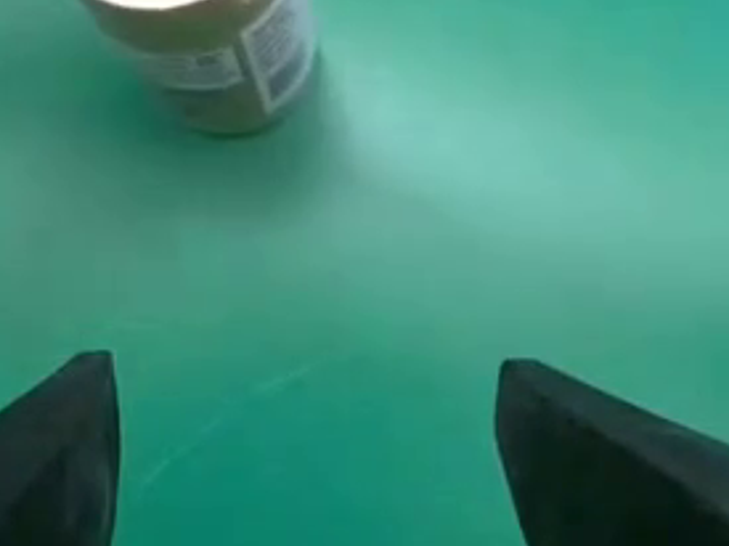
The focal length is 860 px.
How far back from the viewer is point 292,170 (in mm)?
282

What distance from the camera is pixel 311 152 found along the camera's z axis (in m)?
0.282

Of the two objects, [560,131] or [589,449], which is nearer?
[589,449]

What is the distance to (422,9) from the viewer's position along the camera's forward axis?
0.937ft

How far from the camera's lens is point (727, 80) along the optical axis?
0.933ft

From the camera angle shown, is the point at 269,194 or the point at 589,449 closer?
the point at 589,449

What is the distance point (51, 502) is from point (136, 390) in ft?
0.692

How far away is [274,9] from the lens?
0.198m

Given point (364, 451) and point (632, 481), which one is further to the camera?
point (364, 451)

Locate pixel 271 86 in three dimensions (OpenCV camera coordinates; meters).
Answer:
(-0.027, -0.054, 0.243)

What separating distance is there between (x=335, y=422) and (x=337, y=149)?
88 mm

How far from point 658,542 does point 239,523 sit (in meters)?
0.214

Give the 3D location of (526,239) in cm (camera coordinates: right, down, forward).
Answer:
(5.0, -1.1, 28.1)

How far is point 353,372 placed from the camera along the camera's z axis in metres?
0.278

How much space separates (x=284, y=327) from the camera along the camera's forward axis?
278mm

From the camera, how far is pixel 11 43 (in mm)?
284

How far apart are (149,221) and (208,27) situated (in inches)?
4.31

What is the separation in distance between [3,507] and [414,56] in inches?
9.57

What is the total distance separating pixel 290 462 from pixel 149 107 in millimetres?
127

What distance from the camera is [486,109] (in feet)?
0.930

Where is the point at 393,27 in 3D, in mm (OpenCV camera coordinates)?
(9, -81, 285)
